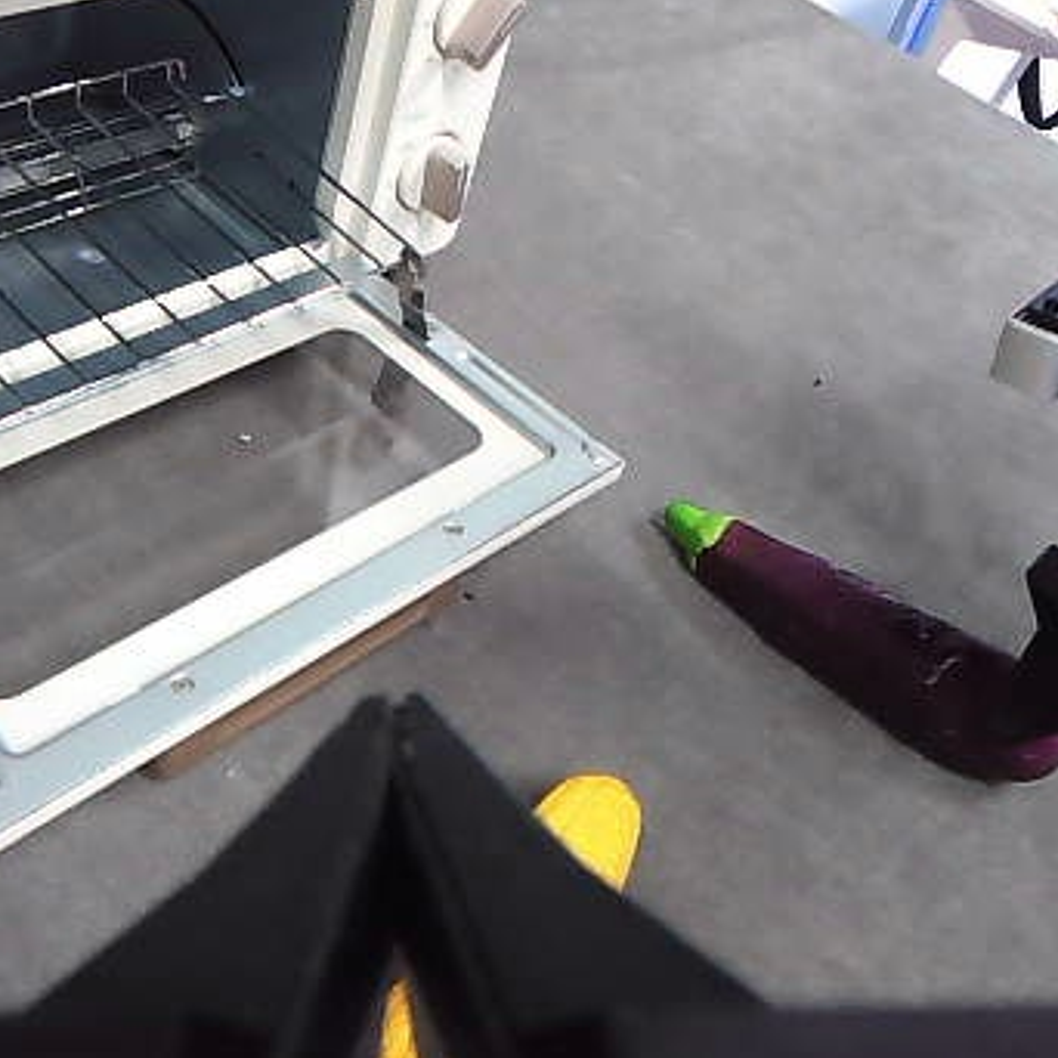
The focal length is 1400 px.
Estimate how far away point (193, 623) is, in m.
0.449
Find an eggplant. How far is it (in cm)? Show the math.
Location: (920, 675)
Edges: (834, 692), (886, 593)
Span in pixels = sqrt((886 - 834)**2 + (692 - 593)**2) = 112 px
True span ~ 4.3 cm
Depth = focal length * true span / span in pixels = 1400 * 4.3 / 112 = 53.8 cm
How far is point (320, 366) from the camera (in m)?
0.630
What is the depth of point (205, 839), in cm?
45.5
